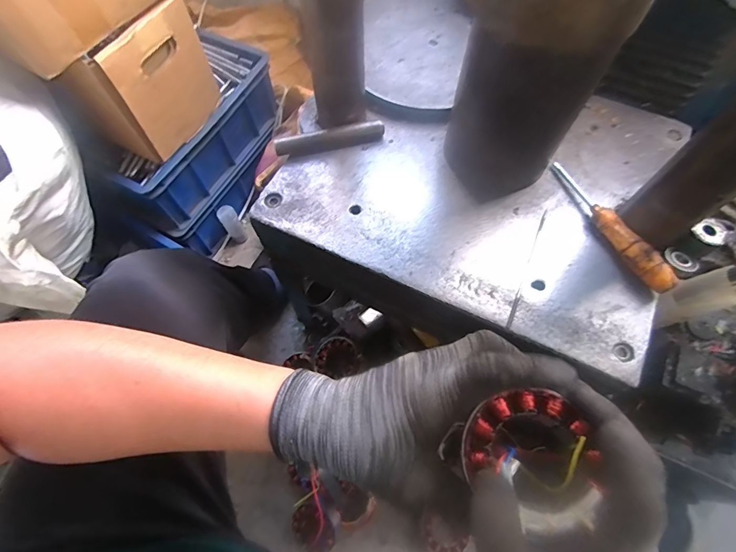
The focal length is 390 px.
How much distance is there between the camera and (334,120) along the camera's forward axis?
0.501 meters

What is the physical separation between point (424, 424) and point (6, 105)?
2.115 ft

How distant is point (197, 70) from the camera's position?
655 mm

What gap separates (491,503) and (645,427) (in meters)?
0.464

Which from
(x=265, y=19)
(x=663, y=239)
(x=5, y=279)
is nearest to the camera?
(x=663, y=239)

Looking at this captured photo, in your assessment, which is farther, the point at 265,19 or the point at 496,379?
the point at 265,19

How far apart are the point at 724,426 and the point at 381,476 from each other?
46.3 cm

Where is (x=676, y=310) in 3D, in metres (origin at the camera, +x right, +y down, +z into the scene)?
(0.368, 0.042, 0.462)

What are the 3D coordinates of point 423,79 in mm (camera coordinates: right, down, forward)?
(75, -264, 519)

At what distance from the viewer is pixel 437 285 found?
1.390ft

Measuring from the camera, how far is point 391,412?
0.797 ft

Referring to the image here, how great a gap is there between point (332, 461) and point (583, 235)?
1.229 ft

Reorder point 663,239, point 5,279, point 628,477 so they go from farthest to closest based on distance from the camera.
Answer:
point 5,279
point 663,239
point 628,477

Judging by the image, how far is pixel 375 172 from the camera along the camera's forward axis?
1.595 feet

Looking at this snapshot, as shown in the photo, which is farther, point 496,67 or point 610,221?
point 610,221

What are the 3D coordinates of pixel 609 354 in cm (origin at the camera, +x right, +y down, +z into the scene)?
(24.5, 7.9, 39.3)

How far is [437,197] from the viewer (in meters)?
0.471

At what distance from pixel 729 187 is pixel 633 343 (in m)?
0.163

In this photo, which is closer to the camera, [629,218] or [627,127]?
[629,218]

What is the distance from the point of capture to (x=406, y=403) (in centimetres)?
24.2

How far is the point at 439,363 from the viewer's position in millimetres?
254

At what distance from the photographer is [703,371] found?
0.463m

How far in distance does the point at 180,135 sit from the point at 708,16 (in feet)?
2.735
